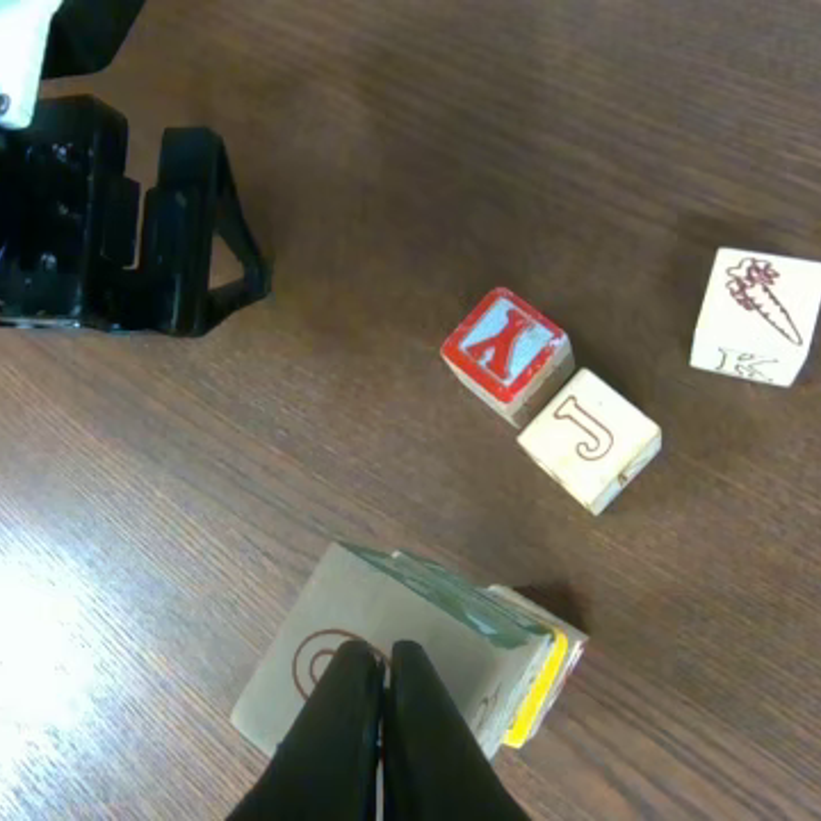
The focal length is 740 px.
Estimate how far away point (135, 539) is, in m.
0.296
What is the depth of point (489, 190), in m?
0.287
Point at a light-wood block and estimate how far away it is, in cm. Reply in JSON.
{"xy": [591, 436], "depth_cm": 21.8}
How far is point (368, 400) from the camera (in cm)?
27.9
